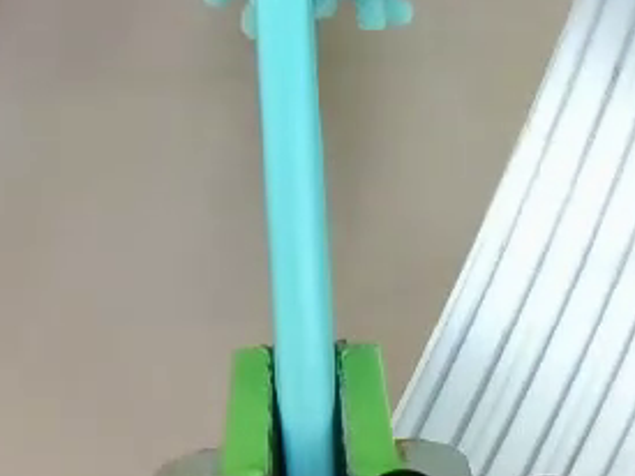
Measured in 3D, the distance from the point at column 255, row 456 to the point at column 183, row 331 is 34.6 centimeters.
The point at column 384, row 204 sits 46.1 centimeters from the camera.
For the point at column 255, row 456 versus the point at column 589, row 123, closer to the camera is the point at column 255, row 456.
From the look of it, the point at column 183, row 331 is 45.9 centimeters from the camera.
